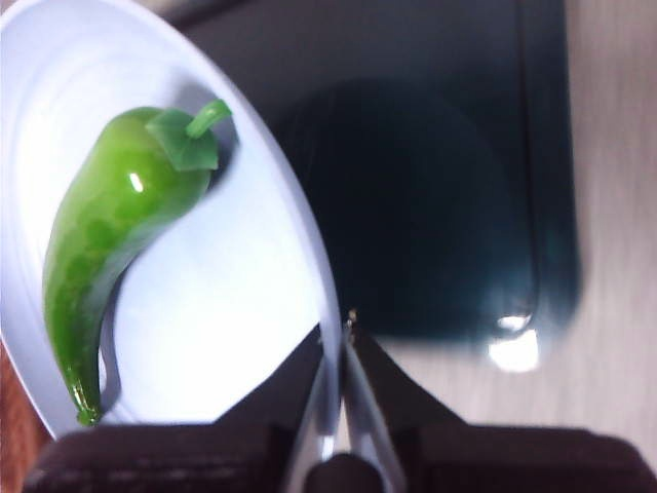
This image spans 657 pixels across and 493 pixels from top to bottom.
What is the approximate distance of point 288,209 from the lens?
10.6 centimetres

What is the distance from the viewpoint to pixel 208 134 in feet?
0.436

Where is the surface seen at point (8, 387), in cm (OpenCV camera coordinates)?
(-19.0, 8.3, 26.8)

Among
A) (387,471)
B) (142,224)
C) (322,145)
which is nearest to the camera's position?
(387,471)

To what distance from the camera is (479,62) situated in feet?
0.533

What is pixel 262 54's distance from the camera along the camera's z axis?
0.214 metres

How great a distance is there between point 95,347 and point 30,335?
36mm

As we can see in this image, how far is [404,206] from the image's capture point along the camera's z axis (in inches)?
7.29

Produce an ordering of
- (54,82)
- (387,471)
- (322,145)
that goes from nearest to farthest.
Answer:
(387,471)
(54,82)
(322,145)

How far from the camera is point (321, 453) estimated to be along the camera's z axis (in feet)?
0.368

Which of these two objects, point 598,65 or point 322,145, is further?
point 322,145

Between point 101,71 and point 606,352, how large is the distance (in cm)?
19.2

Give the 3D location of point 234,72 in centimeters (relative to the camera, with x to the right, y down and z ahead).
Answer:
(-4.9, -8.4, 22.5)

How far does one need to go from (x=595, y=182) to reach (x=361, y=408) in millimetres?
109

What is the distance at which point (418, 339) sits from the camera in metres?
0.189

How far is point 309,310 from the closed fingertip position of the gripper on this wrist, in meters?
0.020

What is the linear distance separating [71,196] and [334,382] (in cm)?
10.3

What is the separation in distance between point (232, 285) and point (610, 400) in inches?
5.24

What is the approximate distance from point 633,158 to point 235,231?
0.417 ft

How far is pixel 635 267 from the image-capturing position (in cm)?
14.8

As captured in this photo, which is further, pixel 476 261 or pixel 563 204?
pixel 476 261

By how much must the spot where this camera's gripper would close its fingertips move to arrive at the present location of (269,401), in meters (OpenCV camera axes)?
(-0.014, 0.000, -0.037)

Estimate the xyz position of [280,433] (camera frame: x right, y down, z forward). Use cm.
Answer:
(-0.8, 2.8, 6.8)

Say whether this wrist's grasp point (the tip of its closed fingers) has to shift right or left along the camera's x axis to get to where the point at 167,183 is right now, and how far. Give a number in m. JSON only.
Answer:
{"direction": "left", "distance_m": 0.049}

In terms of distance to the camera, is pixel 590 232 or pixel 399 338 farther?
pixel 399 338

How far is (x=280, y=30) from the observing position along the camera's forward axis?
0.207 m

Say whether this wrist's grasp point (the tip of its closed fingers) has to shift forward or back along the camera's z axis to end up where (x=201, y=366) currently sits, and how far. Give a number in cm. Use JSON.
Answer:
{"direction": "forward", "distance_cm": 4.8}
